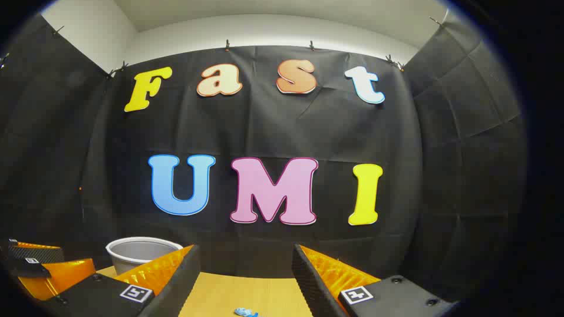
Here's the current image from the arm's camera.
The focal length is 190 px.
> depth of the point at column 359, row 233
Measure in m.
0.736 m
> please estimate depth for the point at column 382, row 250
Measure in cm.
73.6 cm
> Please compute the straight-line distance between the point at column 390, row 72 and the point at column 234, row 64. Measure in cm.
89.2 cm
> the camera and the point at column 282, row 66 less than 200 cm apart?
yep
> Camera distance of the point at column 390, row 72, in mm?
878 mm
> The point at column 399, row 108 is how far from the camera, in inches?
32.9 in
